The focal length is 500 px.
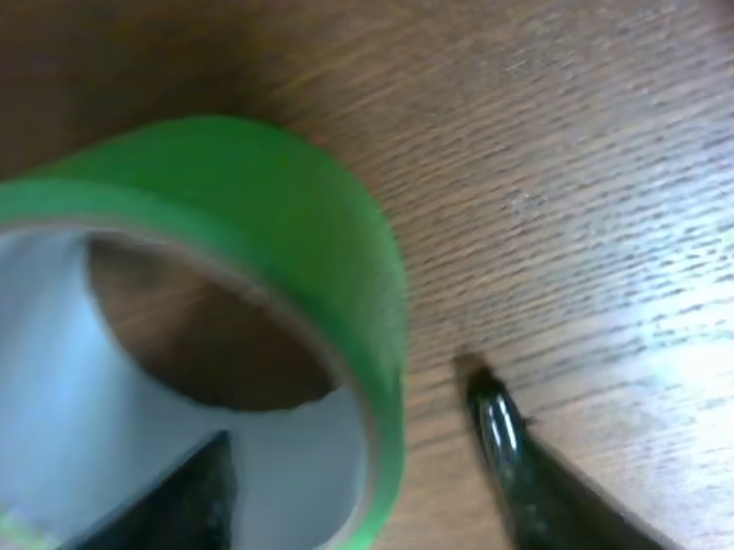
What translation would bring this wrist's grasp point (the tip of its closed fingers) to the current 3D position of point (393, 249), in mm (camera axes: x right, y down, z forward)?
(5, -40, 20)

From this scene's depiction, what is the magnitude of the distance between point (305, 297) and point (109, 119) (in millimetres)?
72

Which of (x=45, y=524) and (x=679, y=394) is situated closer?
(x=45, y=524)

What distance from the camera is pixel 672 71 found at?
0.312 ft

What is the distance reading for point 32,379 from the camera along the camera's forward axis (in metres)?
0.111

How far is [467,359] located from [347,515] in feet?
0.177

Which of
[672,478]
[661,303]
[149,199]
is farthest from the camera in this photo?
[672,478]

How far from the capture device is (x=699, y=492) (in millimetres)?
146

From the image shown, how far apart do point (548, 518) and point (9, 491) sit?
10.1 centimetres

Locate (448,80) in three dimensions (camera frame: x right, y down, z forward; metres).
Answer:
(0.016, -0.039, 0.099)

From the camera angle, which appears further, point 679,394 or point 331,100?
point 679,394

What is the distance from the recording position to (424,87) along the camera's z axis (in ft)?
0.329

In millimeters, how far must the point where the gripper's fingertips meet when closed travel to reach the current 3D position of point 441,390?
45

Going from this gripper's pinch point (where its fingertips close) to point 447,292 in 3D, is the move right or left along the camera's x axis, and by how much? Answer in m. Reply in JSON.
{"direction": "right", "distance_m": 0.018}

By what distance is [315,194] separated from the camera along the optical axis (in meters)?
0.091

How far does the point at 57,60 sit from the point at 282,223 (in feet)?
0.227

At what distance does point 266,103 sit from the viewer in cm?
10.4

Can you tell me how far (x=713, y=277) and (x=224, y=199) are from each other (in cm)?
11.1

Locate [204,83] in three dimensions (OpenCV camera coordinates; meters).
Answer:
(-0.034, -0.040, 0.103)

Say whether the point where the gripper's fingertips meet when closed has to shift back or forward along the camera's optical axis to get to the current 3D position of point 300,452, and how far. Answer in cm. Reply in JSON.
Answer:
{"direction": "forward", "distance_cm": 3.2}

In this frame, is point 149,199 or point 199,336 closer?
point 149,199

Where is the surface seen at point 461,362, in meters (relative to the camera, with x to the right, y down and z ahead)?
(0.025, 0.023, 0.131)

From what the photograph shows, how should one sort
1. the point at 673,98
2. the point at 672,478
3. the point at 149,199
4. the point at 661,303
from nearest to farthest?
1. the point at 149,199
2. the point at 673,98
3. the point at 661,303
4. the point at 672,478

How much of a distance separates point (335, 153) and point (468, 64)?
0.033 meters

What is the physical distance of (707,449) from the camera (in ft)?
0.454

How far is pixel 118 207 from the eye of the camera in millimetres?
64

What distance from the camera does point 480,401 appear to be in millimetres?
133
